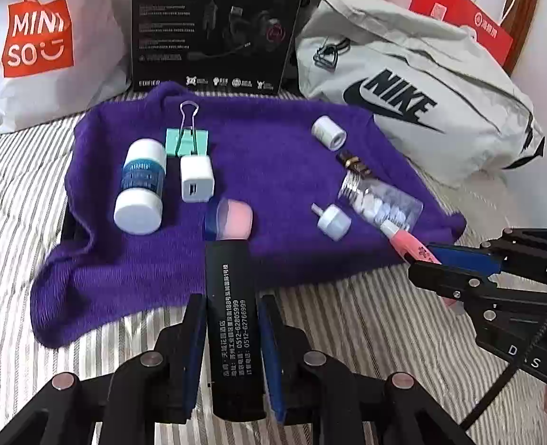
Seen from the camera, pixel <379, 191> lies at a depth of twenty-six centimetres.
Pixel <342, 140> lies at roughly thirty-three centimetres from the camera.
Pixel <441, 22> sits twenty-eight centimetres from the camera.
The depth of pixel <367, 332> is twenty centimetres.
Measured from the camera, pixel <168, 124> is twenty-nine centimetres away.
From the viewpoint of this photo, pixel <384, 15> is twenty-nine centimetres away.
